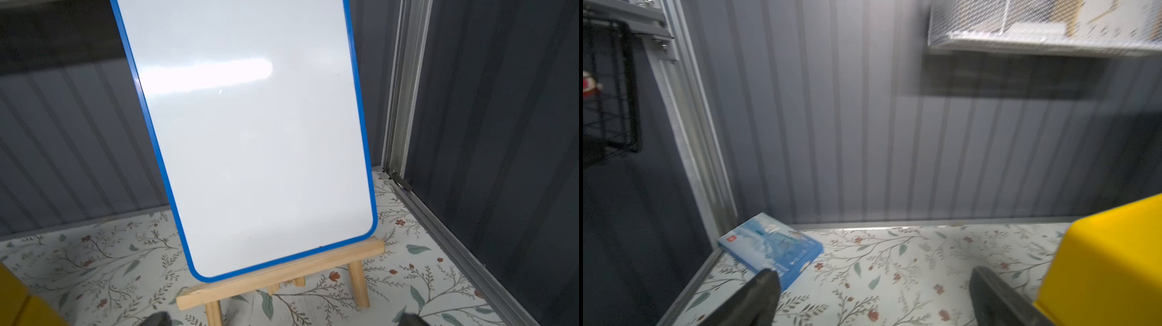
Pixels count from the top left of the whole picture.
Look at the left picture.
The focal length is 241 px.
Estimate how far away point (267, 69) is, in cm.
22.9
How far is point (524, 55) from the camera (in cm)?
26.4
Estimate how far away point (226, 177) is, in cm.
23.8
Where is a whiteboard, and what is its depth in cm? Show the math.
Position in the image: (250, 127)
Edge pixels: (149, 133), (357, 76)
Span in pixels = sqrt((357 - 149)^2 + (133 - 76)^2) = 216 px
Real span ≈ 20.8 cm
Distance = focal length * real span / span in pixels = 241 * 20.8 / 216 = 23.2 cm
